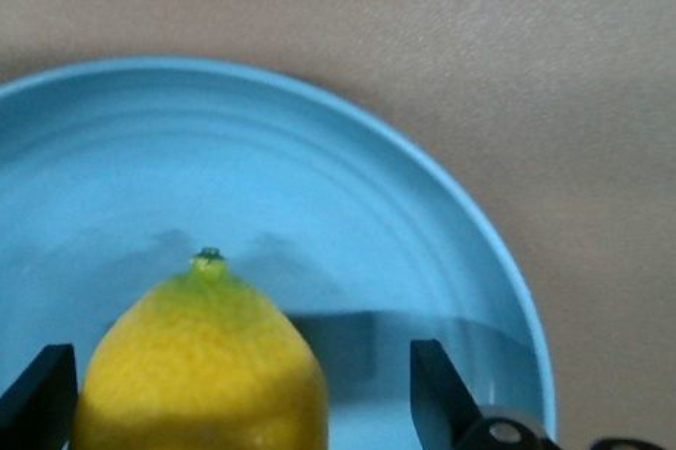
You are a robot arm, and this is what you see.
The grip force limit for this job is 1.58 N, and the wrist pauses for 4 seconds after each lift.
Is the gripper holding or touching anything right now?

It doesn't appear to be holding anything

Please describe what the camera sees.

A yellow fruit with a greenish stem end, which looks like a lemon, sits on a round blue plate. The plate rests on a plain brownish-grey surface. Black gripper fingers are visible at the lower left and lower right.

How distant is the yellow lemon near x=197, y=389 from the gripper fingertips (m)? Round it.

0.06 meters

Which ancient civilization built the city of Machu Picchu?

The Inca

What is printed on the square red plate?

The plate is round and blue rather than square and red, and no print is visible on it.

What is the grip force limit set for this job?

1.58 N

